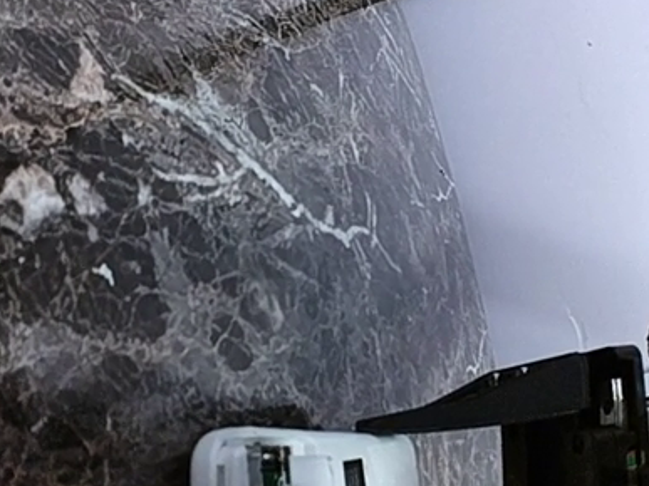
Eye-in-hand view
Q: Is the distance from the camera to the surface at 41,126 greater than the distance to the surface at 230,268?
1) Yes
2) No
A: 2
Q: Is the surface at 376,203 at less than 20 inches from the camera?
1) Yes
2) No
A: 1
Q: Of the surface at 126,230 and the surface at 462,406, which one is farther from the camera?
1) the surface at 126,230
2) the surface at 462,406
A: 2
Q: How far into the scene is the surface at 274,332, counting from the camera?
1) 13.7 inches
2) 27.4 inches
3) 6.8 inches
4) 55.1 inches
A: 3
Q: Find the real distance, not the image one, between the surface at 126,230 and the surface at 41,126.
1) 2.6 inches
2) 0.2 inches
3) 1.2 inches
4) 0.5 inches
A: 3
